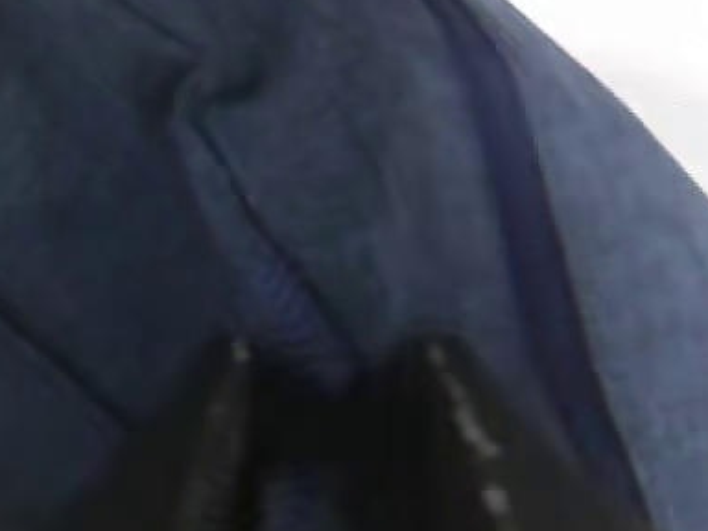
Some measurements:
Query: Could you tell me how far apart the spot at (x=683, y=126) and the spot at (x=402, y=507) really are? Round it.
Result: about 35 cm
Query: Give an estimate of the distance between the spot at (x=268, y=445) and the spot at (x=498, y=458). Round it.
Result: about 3 cm
Query: Estimate the camera's range to the spot at (x=498, y=458). Round it.
Result: about 9 cm
Query: Is the camera more than 80 cm away from the spot at (x=683, y=126)?
Result: no
Query: Please tell me the depth of the spot at (x=375, y=413) as seen from the camera. Round it.
Result: about 11 cm
Query: quick q: the spot at (x=402, y=507) under 20 cm from the cam?
Result: yes
Query: If I'm looking through this camera, how far away is the spot at (x=268, y=445)? Round it.
Result: about 10 cm
